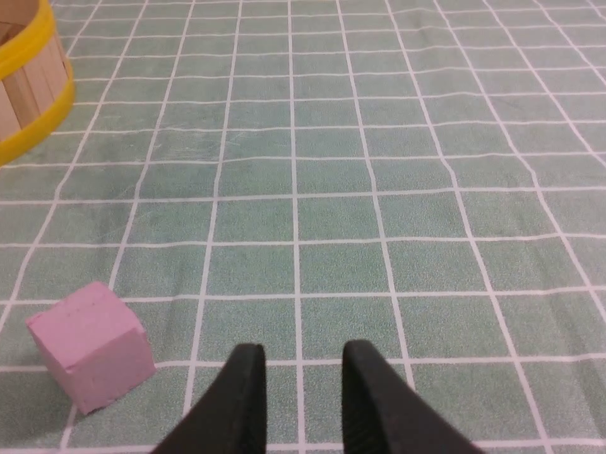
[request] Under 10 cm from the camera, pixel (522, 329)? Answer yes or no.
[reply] No.
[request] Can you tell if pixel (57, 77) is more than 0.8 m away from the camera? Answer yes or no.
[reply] No.
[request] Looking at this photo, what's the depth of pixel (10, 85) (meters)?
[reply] 0.356 m.
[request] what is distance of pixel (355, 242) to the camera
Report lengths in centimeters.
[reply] 31.4 cm.
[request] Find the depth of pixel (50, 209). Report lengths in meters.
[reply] 0.336 m.
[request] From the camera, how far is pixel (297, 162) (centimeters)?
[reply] 37.0 cm.
